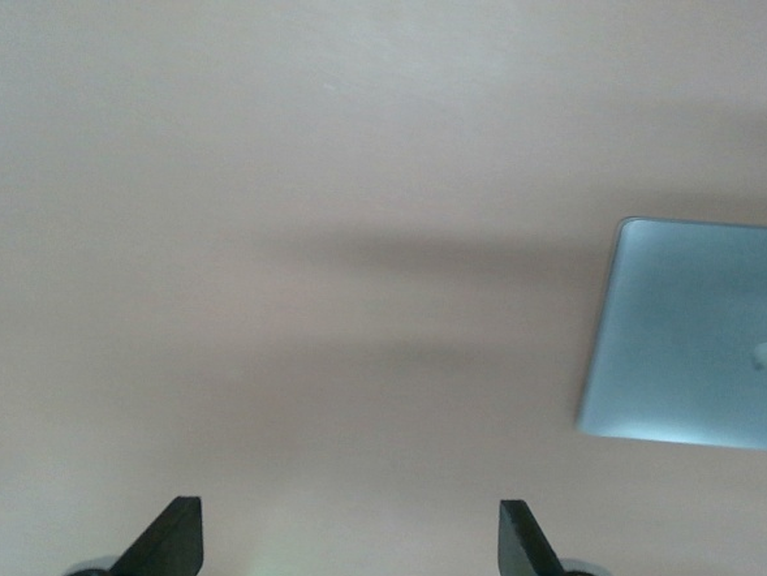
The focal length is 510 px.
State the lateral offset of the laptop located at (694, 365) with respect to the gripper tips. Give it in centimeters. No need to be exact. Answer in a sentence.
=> The TCP must translate sideways to align with the laptop located at (694, 365), by 29 centimeters right.
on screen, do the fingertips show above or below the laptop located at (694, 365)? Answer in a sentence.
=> In the shot, the fingertips are below the laptop located at (694, 365).
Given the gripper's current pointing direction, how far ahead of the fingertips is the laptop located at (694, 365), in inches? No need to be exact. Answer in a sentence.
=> For the fingertips to be even with the laptop located at (694, 365), the arm must advance 12 inches.
